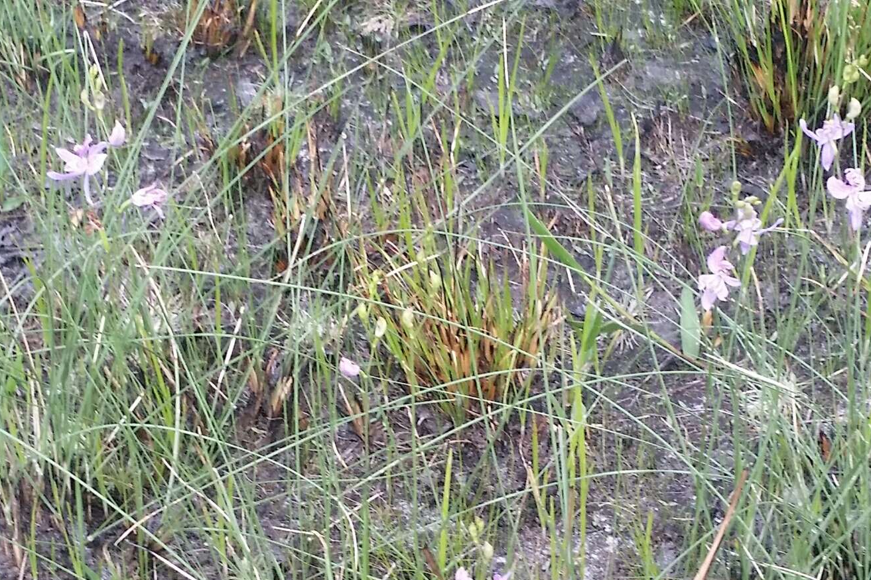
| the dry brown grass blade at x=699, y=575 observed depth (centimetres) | 72 |
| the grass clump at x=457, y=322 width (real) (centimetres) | 13 |
